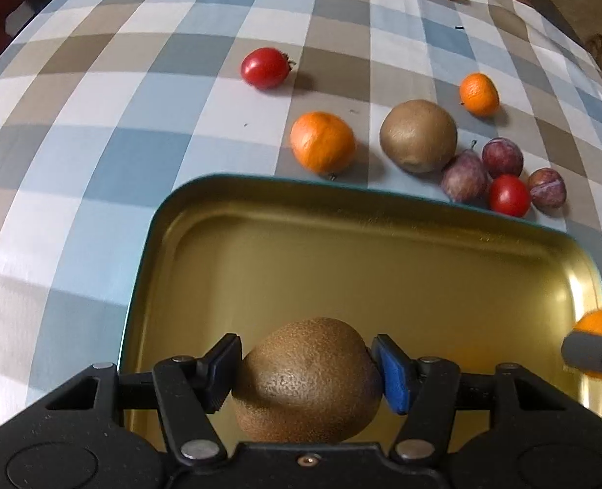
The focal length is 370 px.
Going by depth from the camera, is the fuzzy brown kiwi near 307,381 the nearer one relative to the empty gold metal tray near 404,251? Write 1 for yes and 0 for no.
1
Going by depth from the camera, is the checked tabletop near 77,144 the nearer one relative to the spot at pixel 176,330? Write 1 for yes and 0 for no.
0
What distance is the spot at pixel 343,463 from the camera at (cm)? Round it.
approximately 6 centimetres
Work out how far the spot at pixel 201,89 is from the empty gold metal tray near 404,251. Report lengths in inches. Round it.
approximately 8 inches
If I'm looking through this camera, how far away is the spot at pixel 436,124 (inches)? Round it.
approximately 9 inches
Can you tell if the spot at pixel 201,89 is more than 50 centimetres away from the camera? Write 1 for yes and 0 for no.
0
